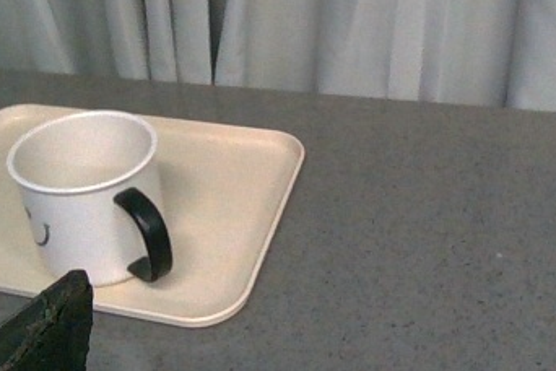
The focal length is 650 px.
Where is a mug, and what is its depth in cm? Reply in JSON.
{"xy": [82, 194], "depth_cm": 38.0}
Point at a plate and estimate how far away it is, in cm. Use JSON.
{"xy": [228, 191], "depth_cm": 52.3}
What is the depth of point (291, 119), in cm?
62.4
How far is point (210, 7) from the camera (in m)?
0.65
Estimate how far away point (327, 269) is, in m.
0.45
